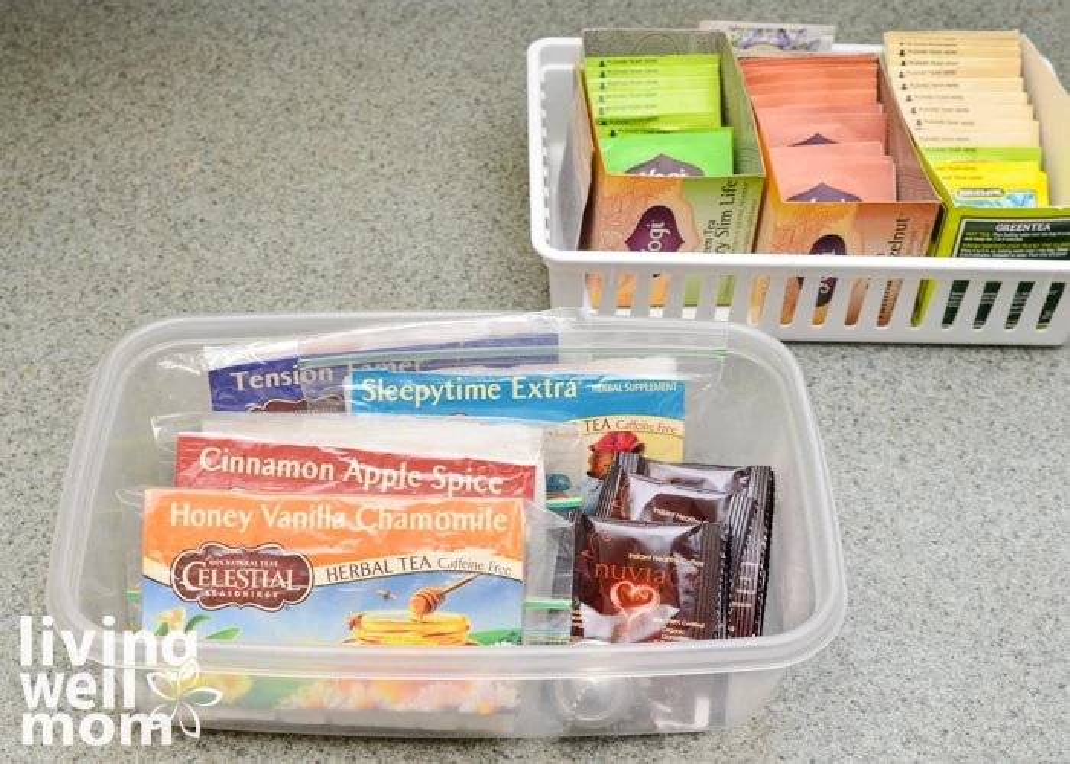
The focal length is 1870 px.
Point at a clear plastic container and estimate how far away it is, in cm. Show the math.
Location: (470, 674)
Opposite edges: (54, 546), (843, 601)
Span in the image = sqrt((843 - 54)^2 + (601 - 546)^2) = 791 px
Real span ≈ 29.4 cm
Distance = focal length * real span / span in the image = 1870 * 29.4 / 791 = 69.5 cm
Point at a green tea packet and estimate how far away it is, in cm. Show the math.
Location: (670, 153)
Opposite edges: (603, 155), (731, 153)
Span in the image = sqrt((731 - 603)^2 + (155 - 153)^2) = 128 px
Real span ≈ 5.9 cm
Distance = focal length * real span / span in the image = 1870 * 5.9 / 128 = 86.2 cm
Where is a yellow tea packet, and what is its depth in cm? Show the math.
Location: (954, 66)
Opposite edges: (888, 66), (1020, 66)
Span in the image = 1020 - 888 = 132 px
Real span ≈ 6.4 cm
Distance = focal length * real span / span in the image = 1870 * 6.4 / 132 = 90.7 cm
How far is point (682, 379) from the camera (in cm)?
75.9
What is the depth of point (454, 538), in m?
0.687
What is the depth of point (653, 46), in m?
0.915
